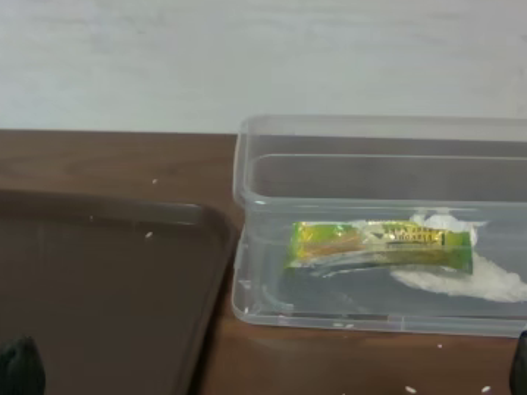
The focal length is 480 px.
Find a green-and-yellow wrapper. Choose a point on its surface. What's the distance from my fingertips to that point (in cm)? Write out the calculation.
Where the fingertips would meet: pixel (266, 377), depth ~ 9.5 cm
Green-and-yellow wrapper: pixel (367, 243), depth ~ 34.2 cm
Forward = object depth - fingertip depth = 34.2 - 9.5 = 24.7 cm
Right of the fingertips ~ 7.2 cm
Down from the fingertips ~ -0.5 cm
Straight-line distance = sqrt(forward**2 + right**2 + down**2) = sqrt(24.7**2 + 7.2**2 + (-0.5)**2) = 25.7 cm
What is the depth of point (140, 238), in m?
0.417
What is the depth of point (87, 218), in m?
0.444
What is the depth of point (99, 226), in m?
0.433
